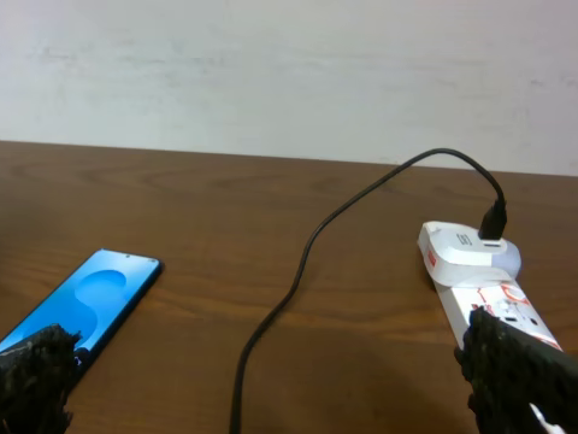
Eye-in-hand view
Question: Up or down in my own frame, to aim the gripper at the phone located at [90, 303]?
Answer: down

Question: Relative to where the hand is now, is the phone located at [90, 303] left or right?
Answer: left

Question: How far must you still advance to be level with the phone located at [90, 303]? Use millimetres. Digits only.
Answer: 192

